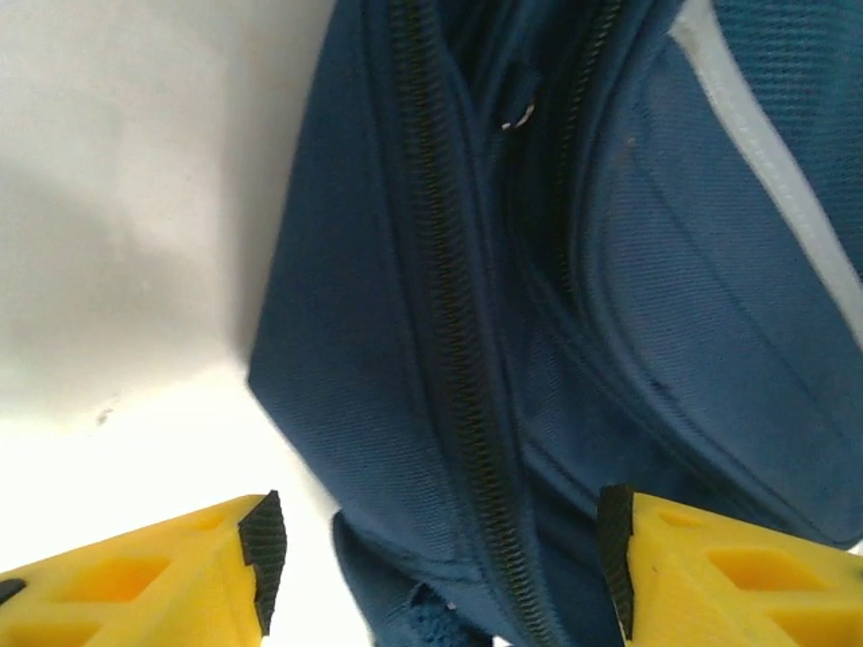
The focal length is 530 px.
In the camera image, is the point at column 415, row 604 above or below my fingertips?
The point at column 415, row 604 appears below the fingertips in the camera image.
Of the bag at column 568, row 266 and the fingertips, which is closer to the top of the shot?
The bag at column 568, row 266 is nearer the top of the shot than the fingertips.
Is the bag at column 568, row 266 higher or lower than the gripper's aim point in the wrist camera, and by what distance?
Looking through the wrist camera, the vertical separation between the gripper's forward line and the bag is 0.035 m up.
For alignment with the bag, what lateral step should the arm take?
The horizontal offset in the image from the tool tip to the bag is 0.027 m to the right.
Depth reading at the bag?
The image puts the bag at a depth of 0.111 m.
